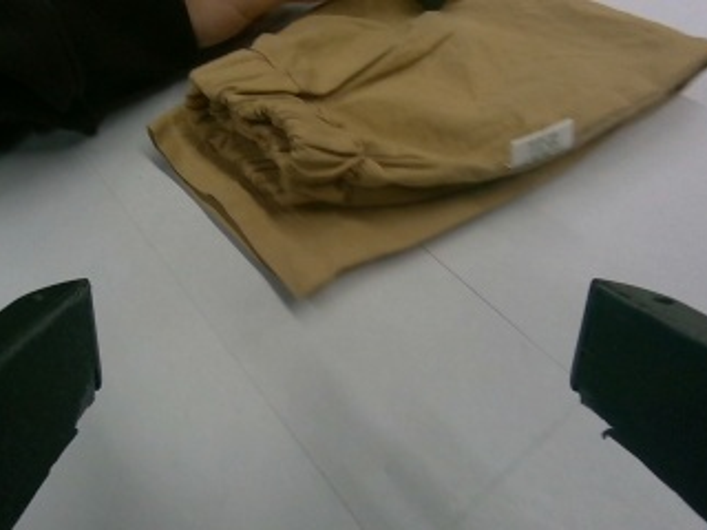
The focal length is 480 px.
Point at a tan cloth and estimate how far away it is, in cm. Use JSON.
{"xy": [365, 129], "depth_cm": 22.0}
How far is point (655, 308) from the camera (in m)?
0.077
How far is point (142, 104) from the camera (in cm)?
27.5
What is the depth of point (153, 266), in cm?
21.7
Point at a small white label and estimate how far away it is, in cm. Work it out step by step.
Position in the image: (535, 149)
Endpoints: (510, 158), (573, 132)
Size in pixels = sqrt((573 - 510)^2 + (158 - 132)^2) = 68 px
Actual size ≈ 2.7 cm
Depth = focal length * actual size / size in pixels = 480 * 2.7 / 68 = 19.1 cm
